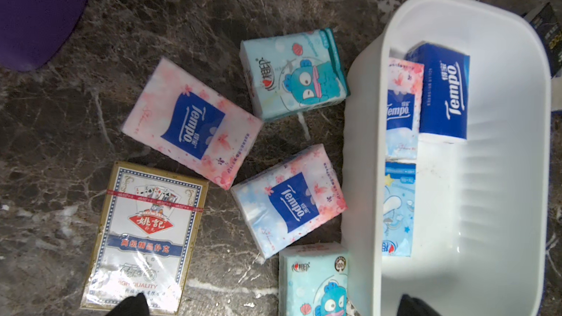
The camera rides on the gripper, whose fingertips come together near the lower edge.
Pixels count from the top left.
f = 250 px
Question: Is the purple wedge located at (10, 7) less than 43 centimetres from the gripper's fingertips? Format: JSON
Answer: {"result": true}

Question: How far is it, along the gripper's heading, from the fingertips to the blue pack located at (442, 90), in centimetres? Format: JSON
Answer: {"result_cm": 15}

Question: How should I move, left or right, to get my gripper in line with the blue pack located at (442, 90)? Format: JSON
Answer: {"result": "right"}

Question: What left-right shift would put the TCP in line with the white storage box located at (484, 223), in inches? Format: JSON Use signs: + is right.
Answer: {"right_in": 8}

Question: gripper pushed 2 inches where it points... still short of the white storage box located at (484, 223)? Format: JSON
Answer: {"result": true}

